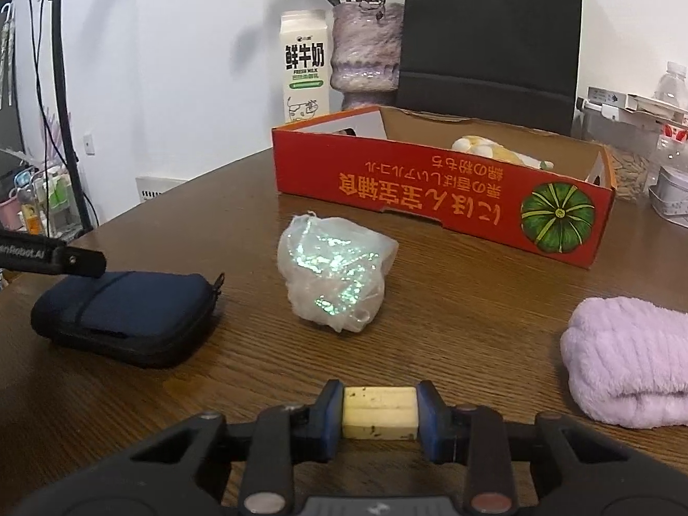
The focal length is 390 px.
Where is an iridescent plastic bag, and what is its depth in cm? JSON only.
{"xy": [333, 263], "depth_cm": 18.0}
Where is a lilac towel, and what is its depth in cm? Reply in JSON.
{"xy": [645, 366], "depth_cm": 13.7}
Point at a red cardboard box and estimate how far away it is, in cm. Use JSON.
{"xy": [368, 158], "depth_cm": 32.3}
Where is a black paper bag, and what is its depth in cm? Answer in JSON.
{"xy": [492, 26], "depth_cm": 40.2}
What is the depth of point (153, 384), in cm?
17.4
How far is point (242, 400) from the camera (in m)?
0.170
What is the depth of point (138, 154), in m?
1.008
